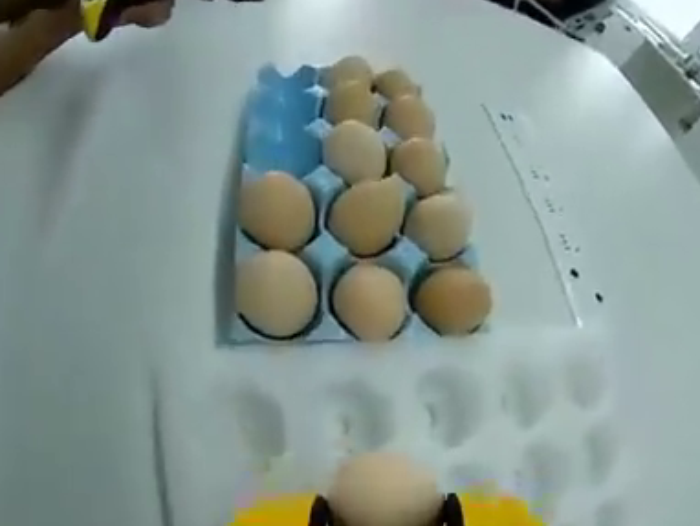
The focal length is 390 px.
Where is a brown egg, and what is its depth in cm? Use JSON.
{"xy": [451, 297], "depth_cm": 21.1}
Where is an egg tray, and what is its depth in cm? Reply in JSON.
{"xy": [284, 129], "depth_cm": 24.1}
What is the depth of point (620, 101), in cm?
60.5
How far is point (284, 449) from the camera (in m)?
0.165
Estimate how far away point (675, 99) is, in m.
1.947
